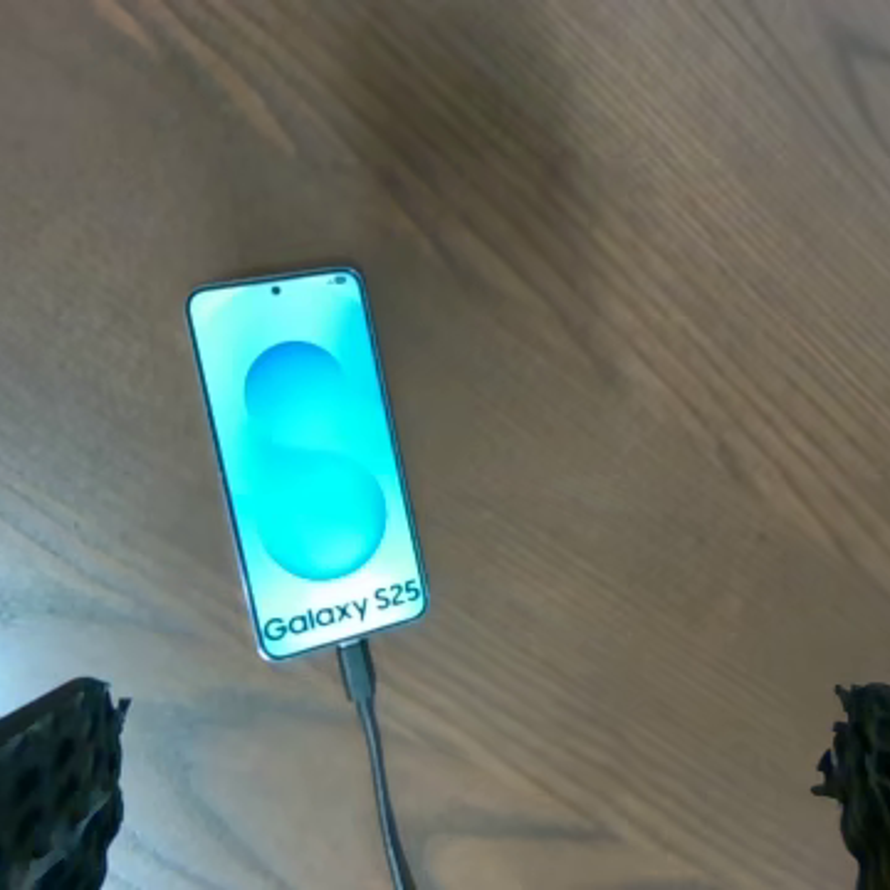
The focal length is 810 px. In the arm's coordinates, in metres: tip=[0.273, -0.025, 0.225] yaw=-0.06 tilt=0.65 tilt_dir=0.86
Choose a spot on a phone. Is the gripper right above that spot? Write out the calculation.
Phone: at (280, 330)
Going straight down, the gripper lands at: (221, 559)
Offset right in the image ≈ 0.019 m
Offset up in the image ≈ 0.088 m
Image right, in the arm's axes = (cos(yaw), sin(yaw)) = (cos(-0.06), sin(-0.06)) = (0.998, -0.060)
Image up, in the arm's axes = (-sin(yaw), cos(yaw)) = (0.060, 0.998)
Move = offset right · image right + offset up · image up = 0.019 · (0.998, -0.060) + 0.088 · (0.060, 0.998) = (0.024, 0.087) m
New position = tip + move = (0.273, -0.025) + (0.024, 0.087) = (0.297, 0.062) m
Length of the move = √(0.024² + 0.087²) = 0.090 m
Lined up (within 0.02 m)? 0.090 ≥ 0.02, so no
